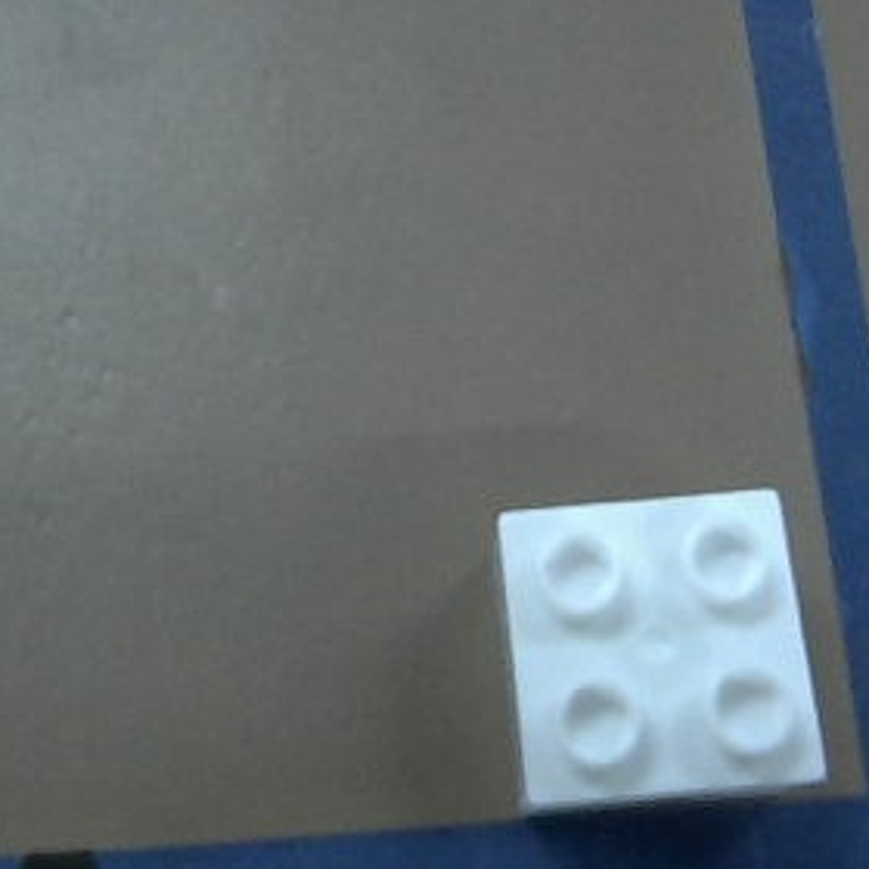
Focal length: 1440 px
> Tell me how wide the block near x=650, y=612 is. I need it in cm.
That'd be about 3.2cm.
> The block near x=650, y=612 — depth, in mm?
158mm from the camera.
